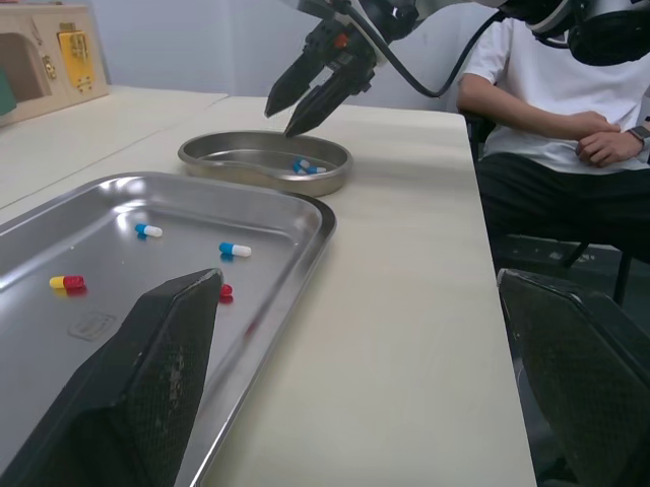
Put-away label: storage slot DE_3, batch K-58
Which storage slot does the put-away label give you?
The label gives storage slot DE_3.

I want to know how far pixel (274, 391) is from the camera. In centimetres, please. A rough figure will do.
Approximately 19 centimeters.

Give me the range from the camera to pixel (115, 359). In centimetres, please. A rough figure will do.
Approximately 6 centimeters.

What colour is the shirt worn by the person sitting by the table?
The shirt is white.

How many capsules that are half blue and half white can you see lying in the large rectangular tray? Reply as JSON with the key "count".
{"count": 2}

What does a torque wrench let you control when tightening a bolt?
It lets me control how much turning force is applied to the bolt.

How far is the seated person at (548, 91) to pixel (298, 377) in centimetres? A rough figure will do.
Approximately 121 centimeters.

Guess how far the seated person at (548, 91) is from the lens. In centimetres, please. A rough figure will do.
Approximately 110 centimeters.

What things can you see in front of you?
I can see a large metal tray and a smaller metal dish with capsules in them, a table, another robot gripper, a wooden box-like object and a seated person.

